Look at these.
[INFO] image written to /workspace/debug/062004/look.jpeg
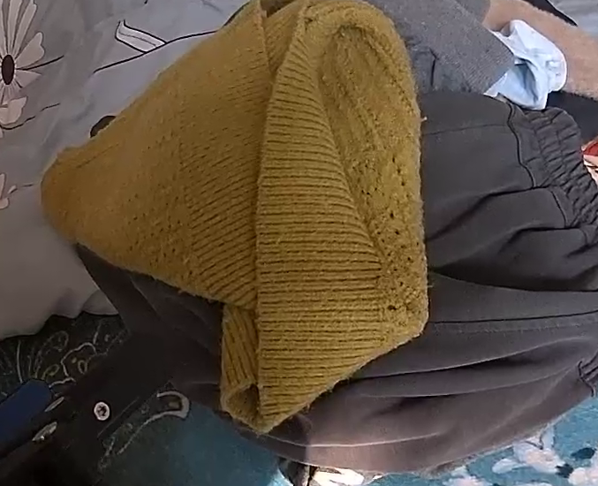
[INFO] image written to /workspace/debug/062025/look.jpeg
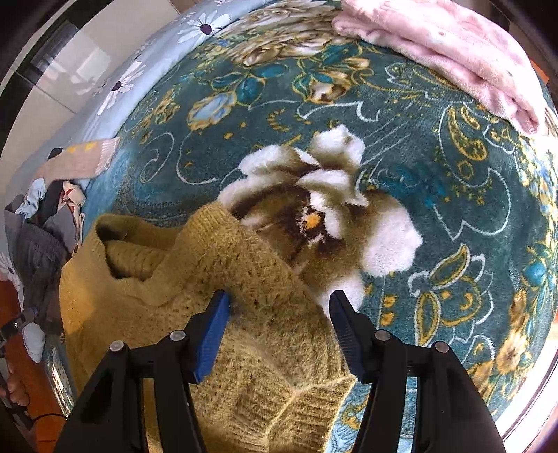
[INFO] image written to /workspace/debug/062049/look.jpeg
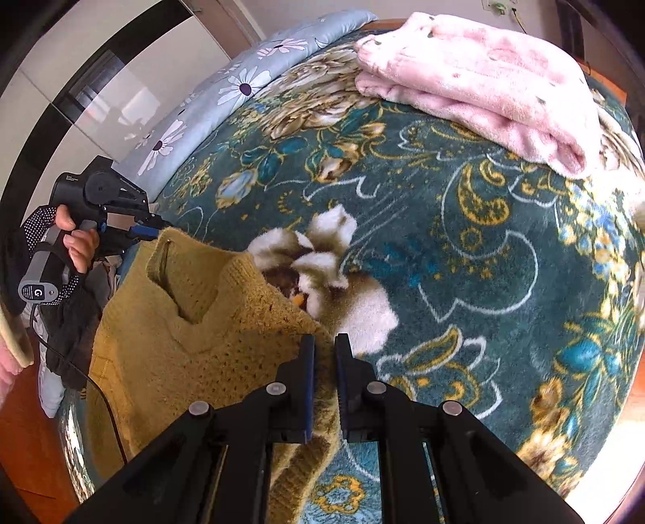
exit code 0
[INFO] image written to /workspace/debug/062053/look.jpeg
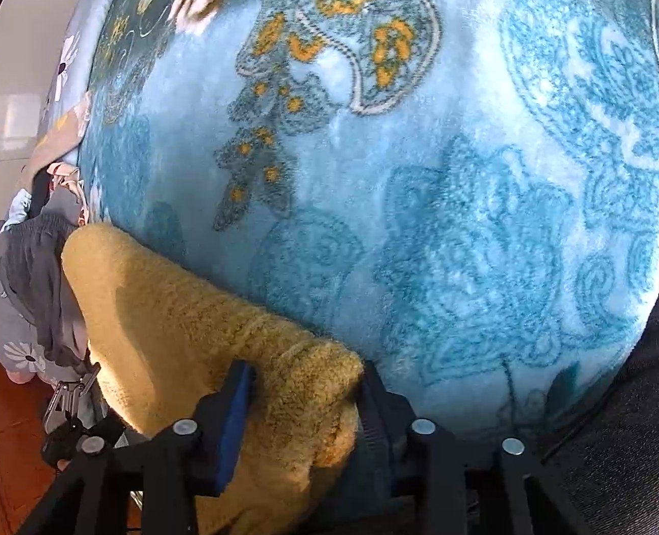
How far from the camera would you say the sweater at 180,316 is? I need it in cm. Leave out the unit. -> 14.5
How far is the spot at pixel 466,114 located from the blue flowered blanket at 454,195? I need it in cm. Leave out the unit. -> 2.9
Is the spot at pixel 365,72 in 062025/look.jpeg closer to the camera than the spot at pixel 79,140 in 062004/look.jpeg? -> Yes.
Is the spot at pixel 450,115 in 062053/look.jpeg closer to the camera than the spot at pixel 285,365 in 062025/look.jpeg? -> Yes.
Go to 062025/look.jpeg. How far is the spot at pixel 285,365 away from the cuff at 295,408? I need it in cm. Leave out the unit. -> 4.0
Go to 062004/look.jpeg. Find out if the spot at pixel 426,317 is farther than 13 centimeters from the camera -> Yes.
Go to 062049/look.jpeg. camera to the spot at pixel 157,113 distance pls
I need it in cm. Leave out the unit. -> 107.1
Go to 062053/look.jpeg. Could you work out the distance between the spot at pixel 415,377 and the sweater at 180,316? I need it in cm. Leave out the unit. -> 11.7
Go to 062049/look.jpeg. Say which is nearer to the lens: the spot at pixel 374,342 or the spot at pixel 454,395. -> spot at pixel 454,395
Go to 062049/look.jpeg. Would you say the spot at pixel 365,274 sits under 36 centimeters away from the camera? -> Yes.
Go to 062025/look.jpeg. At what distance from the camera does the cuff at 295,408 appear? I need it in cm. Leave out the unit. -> 11.3
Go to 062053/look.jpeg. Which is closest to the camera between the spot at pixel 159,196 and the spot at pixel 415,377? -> spot at pixel 415,377
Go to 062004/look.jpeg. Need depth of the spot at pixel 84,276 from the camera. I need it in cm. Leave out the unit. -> 48.9
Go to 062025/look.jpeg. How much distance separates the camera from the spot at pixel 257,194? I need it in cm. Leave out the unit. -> 17.2
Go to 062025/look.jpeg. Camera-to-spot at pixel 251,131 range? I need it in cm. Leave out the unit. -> 19.2
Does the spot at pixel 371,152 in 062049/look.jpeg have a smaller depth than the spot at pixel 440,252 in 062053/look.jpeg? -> No.
